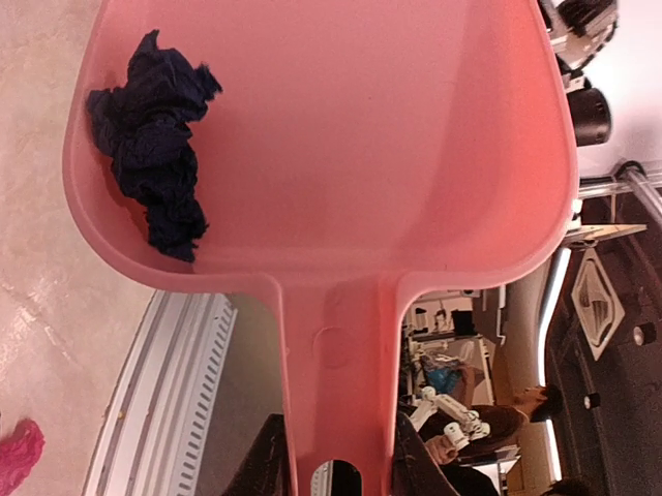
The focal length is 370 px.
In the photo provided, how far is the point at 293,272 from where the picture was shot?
0.068 metres

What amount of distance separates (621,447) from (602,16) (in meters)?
3.713

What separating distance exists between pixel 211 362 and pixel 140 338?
108 millimetres

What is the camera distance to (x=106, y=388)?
0.743 feet

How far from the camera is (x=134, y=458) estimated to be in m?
0.231

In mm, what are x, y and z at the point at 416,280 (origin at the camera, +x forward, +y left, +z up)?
(72, -17, -6)

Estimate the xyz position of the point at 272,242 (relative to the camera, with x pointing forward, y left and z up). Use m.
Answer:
(0.108, 0.018, 0.002)

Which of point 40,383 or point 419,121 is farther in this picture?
point 40,383

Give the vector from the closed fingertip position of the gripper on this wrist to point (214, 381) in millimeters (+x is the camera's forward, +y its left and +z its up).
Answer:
(272, 129, -94)

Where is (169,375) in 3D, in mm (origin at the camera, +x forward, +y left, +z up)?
(299, 149, -117)

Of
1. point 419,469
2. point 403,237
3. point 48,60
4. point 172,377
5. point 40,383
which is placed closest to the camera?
point 419,469

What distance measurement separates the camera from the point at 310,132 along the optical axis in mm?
113

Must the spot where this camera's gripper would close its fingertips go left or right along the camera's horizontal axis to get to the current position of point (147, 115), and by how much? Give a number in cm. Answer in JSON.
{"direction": "left", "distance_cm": 5.5}

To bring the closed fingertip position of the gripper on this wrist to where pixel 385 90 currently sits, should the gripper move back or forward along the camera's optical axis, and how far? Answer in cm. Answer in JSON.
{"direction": "forward", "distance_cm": 2.1}

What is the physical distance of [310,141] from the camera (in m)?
0.113

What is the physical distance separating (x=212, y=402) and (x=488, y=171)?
1.171 feet

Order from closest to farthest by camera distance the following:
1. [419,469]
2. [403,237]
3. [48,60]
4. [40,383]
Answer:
[419,469] < [403,237] < [40,383] < [48,60]

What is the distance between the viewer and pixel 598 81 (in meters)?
0.493

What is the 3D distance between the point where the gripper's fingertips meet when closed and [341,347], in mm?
39

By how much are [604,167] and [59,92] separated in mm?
879

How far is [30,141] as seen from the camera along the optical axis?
188mm

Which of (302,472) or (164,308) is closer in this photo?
(302,472)

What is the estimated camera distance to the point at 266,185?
0.110m

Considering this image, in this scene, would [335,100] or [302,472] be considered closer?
[302,472]

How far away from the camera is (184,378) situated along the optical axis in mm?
320

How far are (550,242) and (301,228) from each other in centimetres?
7.0
